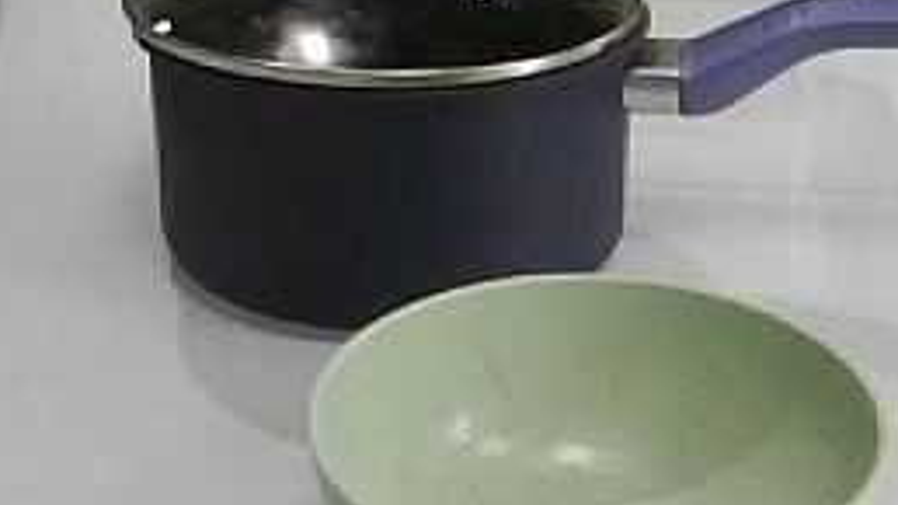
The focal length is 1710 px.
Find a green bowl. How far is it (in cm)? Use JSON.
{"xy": [603, 416], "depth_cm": 46.5}
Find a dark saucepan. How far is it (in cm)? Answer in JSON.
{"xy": [395, 130], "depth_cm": 51.5}
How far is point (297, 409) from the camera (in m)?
0.503
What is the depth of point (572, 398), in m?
0.465
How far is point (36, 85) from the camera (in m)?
0.728
